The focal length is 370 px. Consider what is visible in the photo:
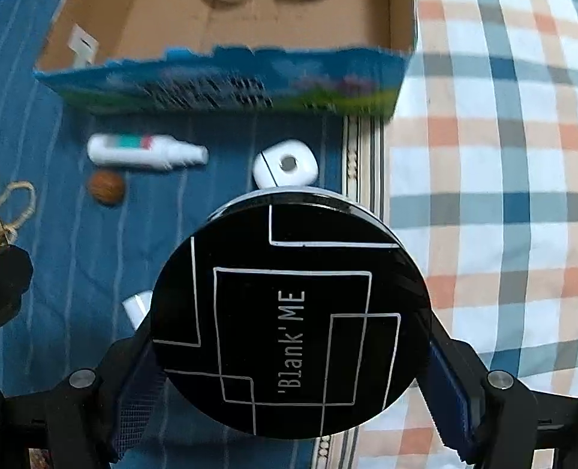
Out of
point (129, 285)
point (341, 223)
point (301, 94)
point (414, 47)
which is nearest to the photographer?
point (341, 223)

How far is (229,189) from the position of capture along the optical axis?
0.339 meters

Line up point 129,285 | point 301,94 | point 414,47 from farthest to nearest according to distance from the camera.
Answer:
1. point 129,285
2. point 301,94
3. point 414,47

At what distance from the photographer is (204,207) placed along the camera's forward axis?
0.340 m

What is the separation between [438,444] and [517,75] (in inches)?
14.69

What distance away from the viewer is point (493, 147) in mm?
302

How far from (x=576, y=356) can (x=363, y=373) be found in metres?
0.327

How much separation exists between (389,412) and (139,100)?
14.76 inches

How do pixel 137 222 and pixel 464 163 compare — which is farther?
pixel 137 222

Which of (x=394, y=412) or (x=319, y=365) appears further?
(x=394, y=412)

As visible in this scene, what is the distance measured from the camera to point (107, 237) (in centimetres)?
35.5

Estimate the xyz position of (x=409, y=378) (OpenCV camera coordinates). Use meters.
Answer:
(0.035, 0.042, 0.097)

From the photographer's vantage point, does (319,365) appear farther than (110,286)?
No

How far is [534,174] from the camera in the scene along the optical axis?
293 millimetres

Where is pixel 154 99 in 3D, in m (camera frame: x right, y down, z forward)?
(-0.129, -0.127, 0.317)

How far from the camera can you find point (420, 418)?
11.51 inches

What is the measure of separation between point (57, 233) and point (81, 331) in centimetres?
11.5

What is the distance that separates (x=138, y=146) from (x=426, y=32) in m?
0.317

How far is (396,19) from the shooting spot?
28.3 centimetres

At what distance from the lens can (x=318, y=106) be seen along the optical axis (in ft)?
1.025

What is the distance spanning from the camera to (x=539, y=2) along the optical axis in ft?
0.987

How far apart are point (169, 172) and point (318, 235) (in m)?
0.299

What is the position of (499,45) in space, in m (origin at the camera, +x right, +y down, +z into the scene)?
(0.225, -0.196, 0.307)
